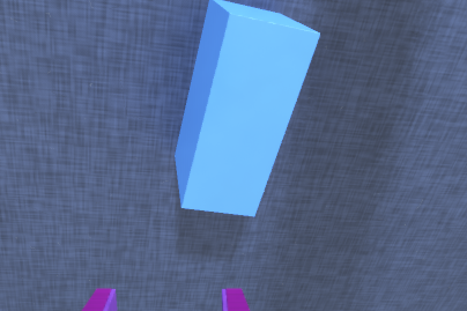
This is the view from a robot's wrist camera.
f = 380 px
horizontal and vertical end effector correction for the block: right: 3.3 cm, up: 6.7 cm
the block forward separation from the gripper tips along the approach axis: 7.8 cm
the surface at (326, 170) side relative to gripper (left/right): right
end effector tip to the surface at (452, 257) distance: 36.6 cm
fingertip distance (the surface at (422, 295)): 38.0 cm
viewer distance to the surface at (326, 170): 32.1 cm
